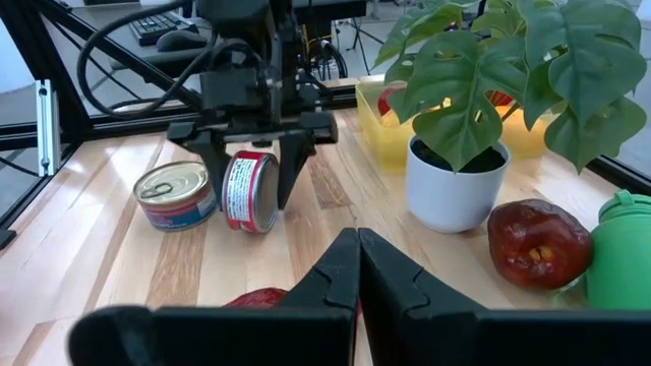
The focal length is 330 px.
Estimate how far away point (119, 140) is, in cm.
56.6
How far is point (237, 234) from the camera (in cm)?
36.0
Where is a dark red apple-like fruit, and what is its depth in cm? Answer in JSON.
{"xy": [539, 238], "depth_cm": 25.4}
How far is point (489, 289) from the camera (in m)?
0.289
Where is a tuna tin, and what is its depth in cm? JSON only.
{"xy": [173, 189], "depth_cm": 36.6}
